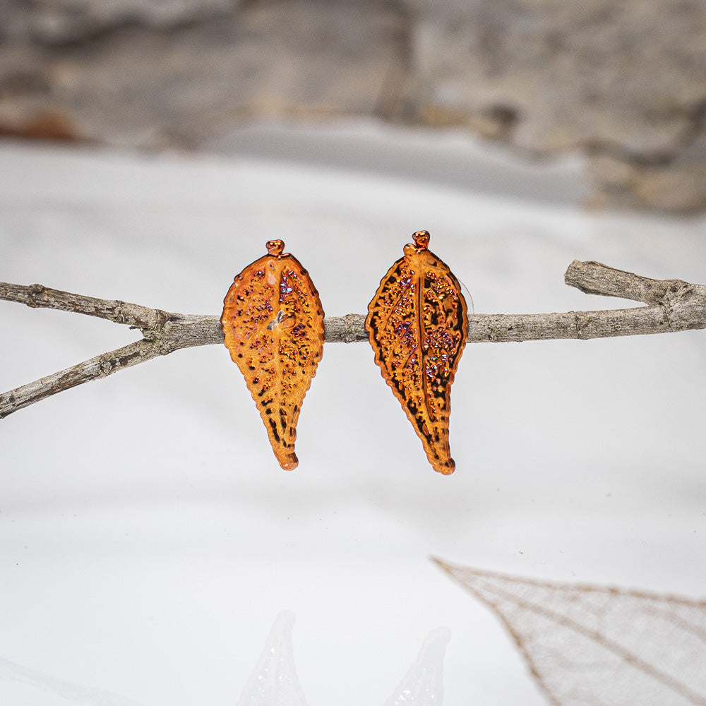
Give me a length estimate for the copper leaf earring seen at 420,342. Report lengths in cm. Digits only.
3.5
Please work out how wide the copper leaf earring seen at 420,342 is. Report lengths in cm. Digits only.
1.4
